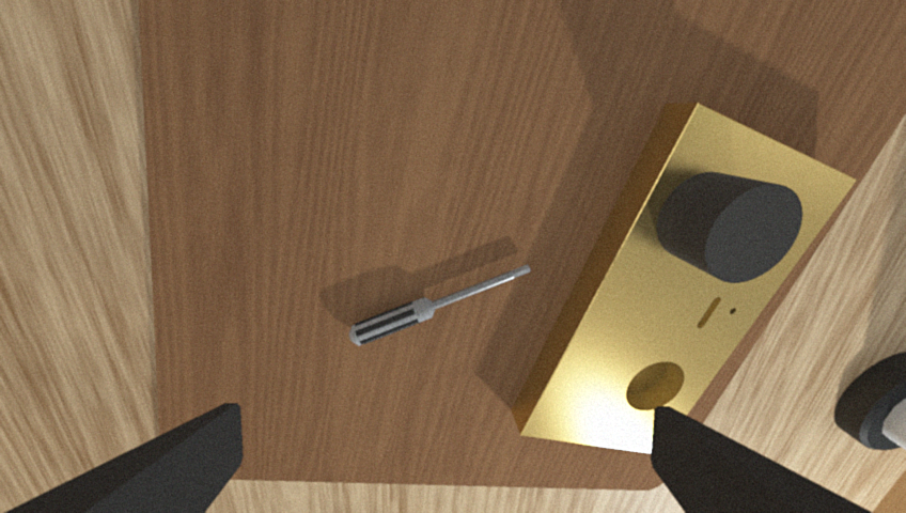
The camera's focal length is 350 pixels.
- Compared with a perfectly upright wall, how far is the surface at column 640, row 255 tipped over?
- about 90 deg
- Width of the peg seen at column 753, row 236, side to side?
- about 1.8 inches
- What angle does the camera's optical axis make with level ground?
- about 66 deg
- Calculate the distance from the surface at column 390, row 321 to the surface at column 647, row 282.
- about 5.6 inches
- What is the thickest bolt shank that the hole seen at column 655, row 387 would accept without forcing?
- about 1.6 inches
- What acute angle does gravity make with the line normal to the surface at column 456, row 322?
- about 0 deg
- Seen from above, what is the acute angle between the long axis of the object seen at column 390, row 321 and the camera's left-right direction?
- about 20 deg
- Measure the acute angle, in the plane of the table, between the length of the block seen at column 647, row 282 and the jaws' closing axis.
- about 71 deg
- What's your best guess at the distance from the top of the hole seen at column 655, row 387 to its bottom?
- about 0.6 inches
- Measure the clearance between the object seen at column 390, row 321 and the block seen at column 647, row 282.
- about 1.4 inches
